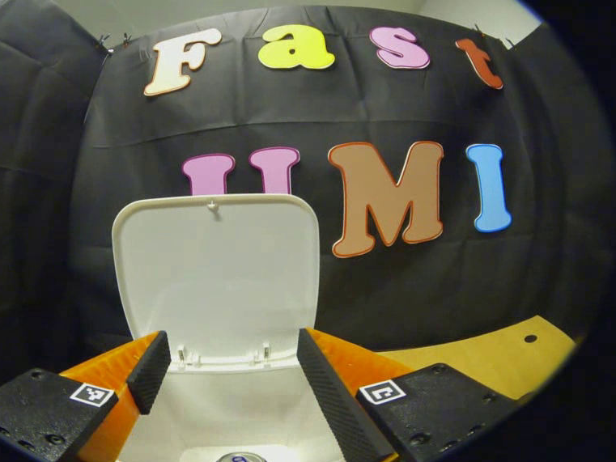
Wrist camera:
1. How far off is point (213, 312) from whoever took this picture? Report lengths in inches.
8.6 in
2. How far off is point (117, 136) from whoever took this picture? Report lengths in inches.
22.7 in
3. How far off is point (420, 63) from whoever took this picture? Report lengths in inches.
22.3 in
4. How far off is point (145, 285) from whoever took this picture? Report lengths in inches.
7.7 in
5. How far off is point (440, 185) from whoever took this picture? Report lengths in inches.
24.1 in
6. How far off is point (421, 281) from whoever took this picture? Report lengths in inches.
26.0 in
